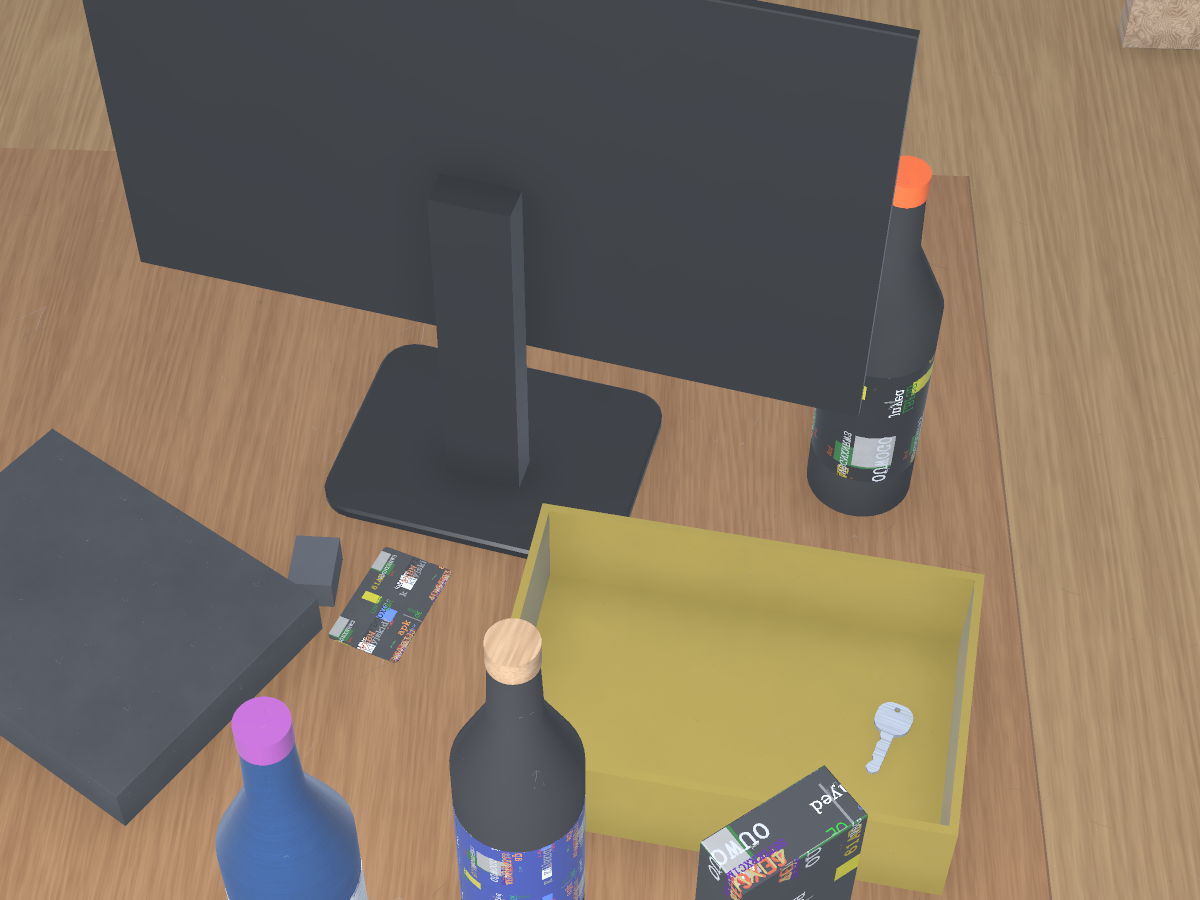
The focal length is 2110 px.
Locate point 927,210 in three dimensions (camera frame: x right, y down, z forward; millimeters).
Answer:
(269, -196, 1730)

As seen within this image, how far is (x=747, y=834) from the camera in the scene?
1.17m

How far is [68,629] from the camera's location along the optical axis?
1.41m

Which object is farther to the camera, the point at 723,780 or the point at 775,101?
the point at 723,780

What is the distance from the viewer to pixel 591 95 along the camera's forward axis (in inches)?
49.63

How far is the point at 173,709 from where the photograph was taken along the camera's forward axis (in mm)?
1370

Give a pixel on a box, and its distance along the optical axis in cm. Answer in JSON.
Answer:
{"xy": [126, 626], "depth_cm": 141.2}

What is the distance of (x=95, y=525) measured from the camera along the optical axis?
1466 mm

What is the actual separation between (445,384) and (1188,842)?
3.864 feet

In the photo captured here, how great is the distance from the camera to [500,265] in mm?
1355

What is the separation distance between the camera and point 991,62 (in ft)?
10.09

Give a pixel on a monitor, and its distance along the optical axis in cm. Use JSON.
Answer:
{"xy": [523, 214], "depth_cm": 135.3}

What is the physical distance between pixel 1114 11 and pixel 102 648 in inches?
87.17

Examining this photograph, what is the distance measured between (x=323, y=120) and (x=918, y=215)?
382mm

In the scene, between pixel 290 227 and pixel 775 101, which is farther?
pixel 290 227

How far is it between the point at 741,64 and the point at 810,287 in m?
0.18

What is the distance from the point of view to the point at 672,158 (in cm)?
128.1

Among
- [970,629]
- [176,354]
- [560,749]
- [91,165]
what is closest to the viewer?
[560,749]

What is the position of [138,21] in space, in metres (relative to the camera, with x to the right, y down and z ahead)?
(-0.289, -0.268, 1.319)
